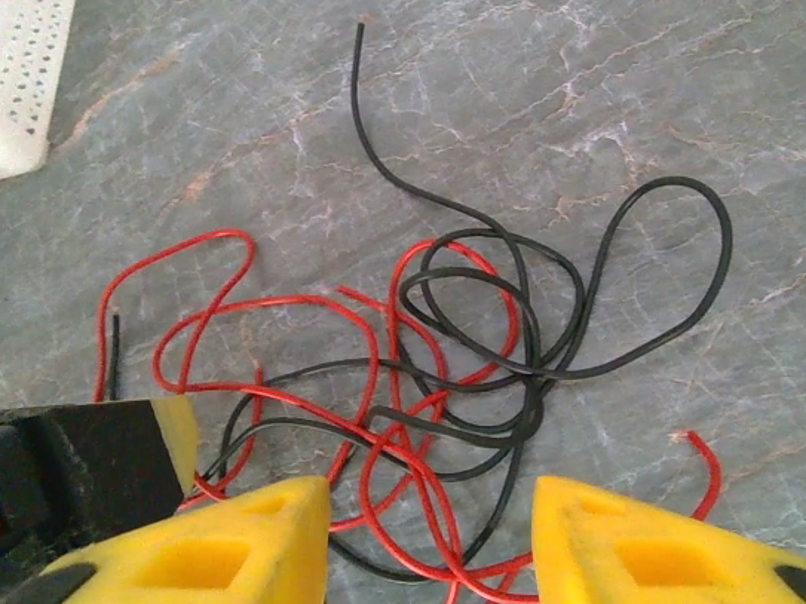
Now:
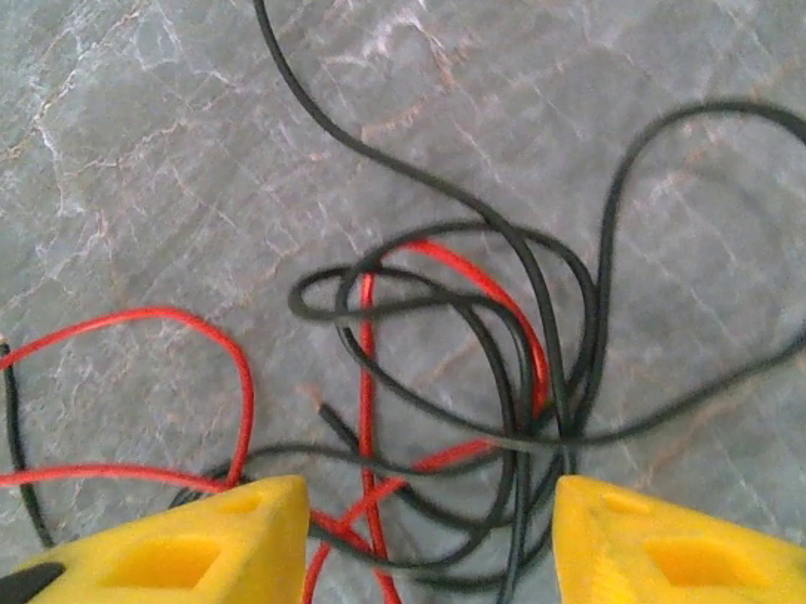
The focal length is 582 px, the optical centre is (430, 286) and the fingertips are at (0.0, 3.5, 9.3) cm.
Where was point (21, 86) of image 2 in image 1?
[286, 96]
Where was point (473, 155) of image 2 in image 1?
[640, 238]
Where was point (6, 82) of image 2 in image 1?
[274, 90]
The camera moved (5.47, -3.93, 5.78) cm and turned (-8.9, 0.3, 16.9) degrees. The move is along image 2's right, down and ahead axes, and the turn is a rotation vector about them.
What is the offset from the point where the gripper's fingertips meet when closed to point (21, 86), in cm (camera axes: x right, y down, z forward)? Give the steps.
In image 1: (286, 96)
Lens distortion: small
With the camera's turn undone = (286, 96) rotated by (8.9, -0.3, -16.9) degrees = (208, 46)
Shift in x = 208 − 21 = 187 px
Pixels from centre = 208 − 430 = -222 px
Depth = (focal length × move right − pixels from centre × move ahead) ÷ shift = (582 × 5.47 − (-222) × 5.78) ÷ 187 = (3183.54 − (-1283.16)) ÷ 187 = 4466.7 ÷ 187 = 23.9 cm
Right of the camera ≈ -17.0 cm
Down from the camera ≈ -8.3 cm
Offset = (right, down, depth) − fingertips = (-17.0, -8.3, 23.9) − (0.0, 3.5, 9.3) = (-17.0, -11.8, 14.6) cm
Between the fingers? no
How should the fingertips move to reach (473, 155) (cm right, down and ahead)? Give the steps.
In image 1: (640, 238)
Lens distortion: small
With the camera's turn undone = (640, 238) rotated by (8.9, -0.3, -16.9) degrees = (606, 85)
Shift in x = 606 − 473 = 133 px
Pixels from centre = 606 − 430 = 176 px
Depth = (focal length × move right − pixels from centre × move ahead) ÷ shift = (582 × 5.47 − 176 × 5.78) ÷ 133 = (3183.54 − 1017.28) ÷ 133 = 2166.26 ÷ 133 = 16.3 cm
Right of the camera = (x − centre x) × depth ÷ focal length = (473 − 430) × 16.3 ÷ 582 = 1.2 cm
Down from the camera = (y − centre y) × depth ÷ focal length = (155 − 286) × 16.3 ÷ 582 = -3.7 cm
Offset = (right, down, depth) − fingertips = (1.2, -3.7, 16.3) − (0.0, 3.5, 9.3) = (1.2, -7.2, 7.0) cm
Between the fingers? no
